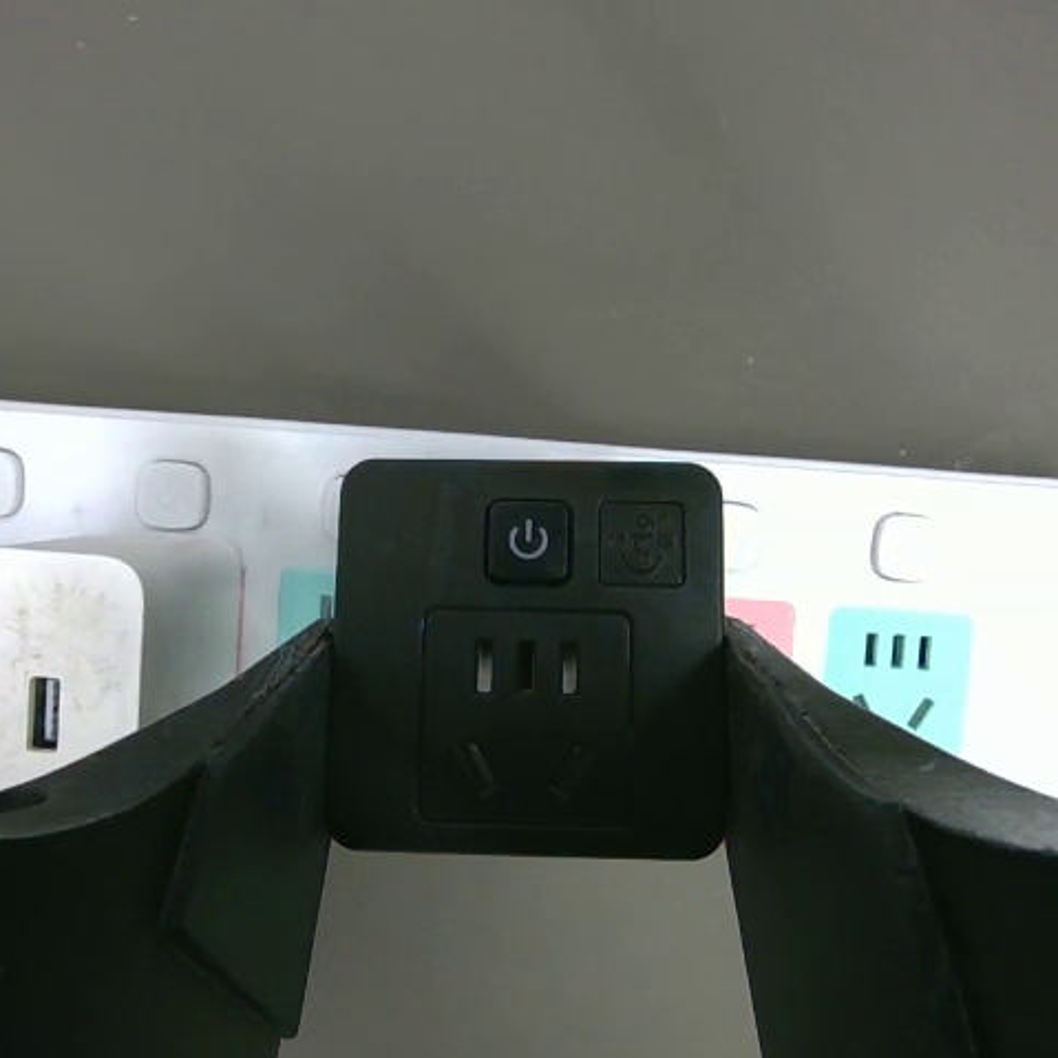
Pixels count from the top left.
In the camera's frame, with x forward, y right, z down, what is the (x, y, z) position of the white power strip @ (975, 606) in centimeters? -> 19.8, 10.5, 1.7
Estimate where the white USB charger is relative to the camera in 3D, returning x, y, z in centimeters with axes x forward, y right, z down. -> 13.9, -7.1, 1.7
